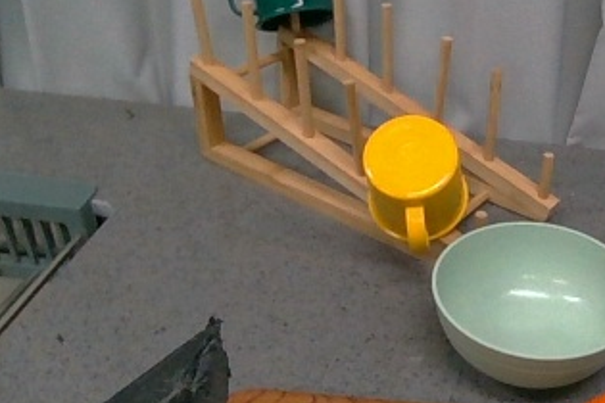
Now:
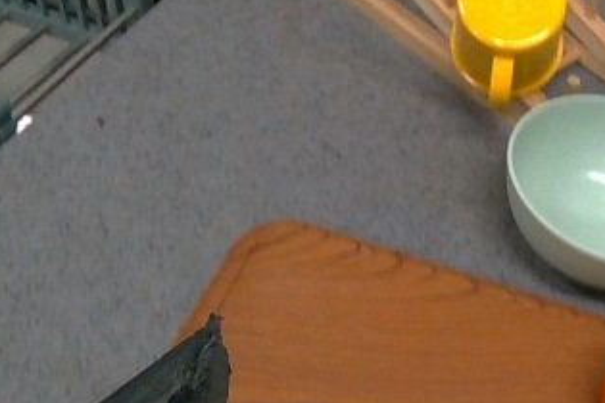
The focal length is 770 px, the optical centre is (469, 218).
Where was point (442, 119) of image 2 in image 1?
[374, 274]
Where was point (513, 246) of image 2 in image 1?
[457, 371]
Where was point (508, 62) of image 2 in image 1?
[418, 210]
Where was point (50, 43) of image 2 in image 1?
[3, 283]
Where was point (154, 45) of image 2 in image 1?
[102, 262]
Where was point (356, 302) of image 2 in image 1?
out of view
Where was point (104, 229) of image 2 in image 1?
out of view
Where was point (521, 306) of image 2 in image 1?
out of view
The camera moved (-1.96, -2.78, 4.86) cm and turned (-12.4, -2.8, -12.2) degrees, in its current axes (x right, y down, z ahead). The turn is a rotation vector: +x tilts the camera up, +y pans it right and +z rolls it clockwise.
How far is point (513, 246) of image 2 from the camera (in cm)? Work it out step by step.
Match in image 1: (457, 371)
Lens distortion: small
Without the rotation = (457, 371) rotated by (12.4, 2.8, 12.2) degrees = (480, 202)
Shift in y = 202 - 246 = -44 px
Pixels from centre = 202 - 218 = -16 px
Depth = (focal length * move down - pixels from centre * move ahead) / shift = (770 * (-2.78) - (-16) * 4.86) / (-44) = (-2140.6 - (-77.76)) / (-44) = -2062.84 / (-44) = 46.9 cm
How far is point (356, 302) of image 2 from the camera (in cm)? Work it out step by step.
Match in image 1: out of view, so can't triangulate
Depth by eye: about 40.8 cm
